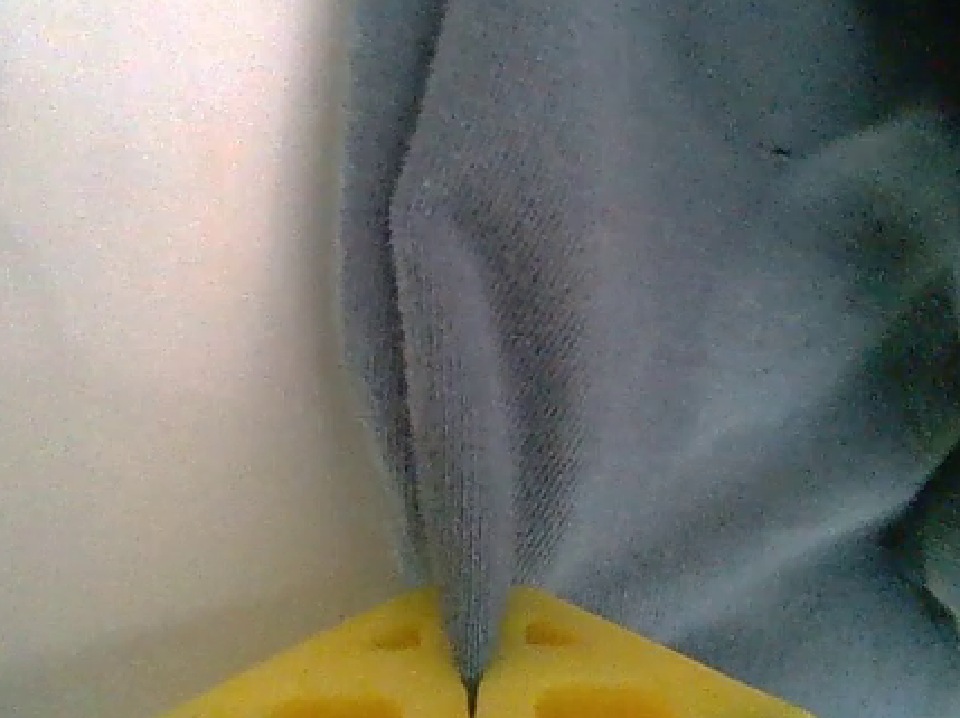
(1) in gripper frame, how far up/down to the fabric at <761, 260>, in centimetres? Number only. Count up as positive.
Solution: 2.6
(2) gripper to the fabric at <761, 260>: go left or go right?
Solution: right
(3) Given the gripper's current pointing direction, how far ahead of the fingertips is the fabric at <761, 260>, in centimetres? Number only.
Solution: 4.3
